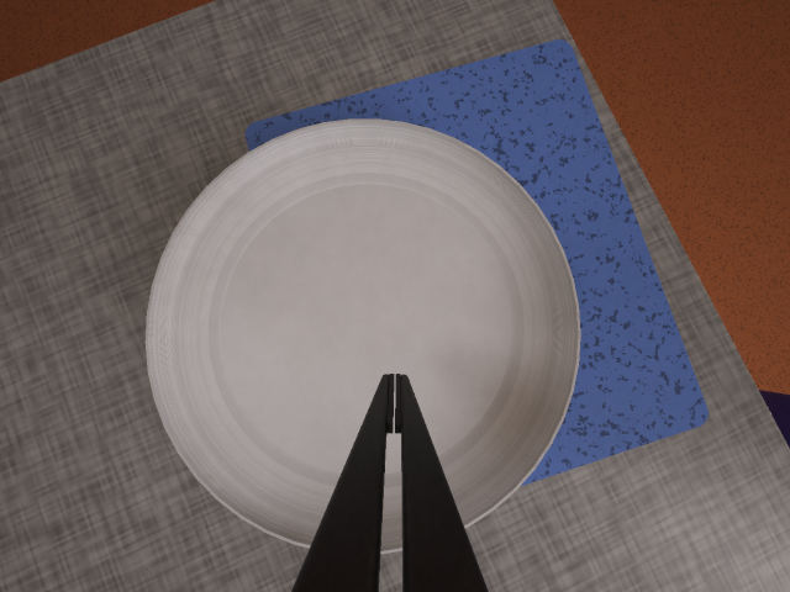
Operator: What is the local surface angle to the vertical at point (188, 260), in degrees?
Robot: Approximately 55 degrees.
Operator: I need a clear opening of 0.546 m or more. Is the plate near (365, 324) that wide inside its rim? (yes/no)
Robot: No.
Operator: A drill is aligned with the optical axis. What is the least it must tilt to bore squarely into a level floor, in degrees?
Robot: Approximately 5 degrees.
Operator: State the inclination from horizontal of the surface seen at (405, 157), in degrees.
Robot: Approximately 26 degrees.
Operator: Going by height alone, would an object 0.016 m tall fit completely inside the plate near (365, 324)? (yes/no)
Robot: Yes.
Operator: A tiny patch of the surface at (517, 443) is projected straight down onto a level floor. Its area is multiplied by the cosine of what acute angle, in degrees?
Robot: Approximately 32 degrees.
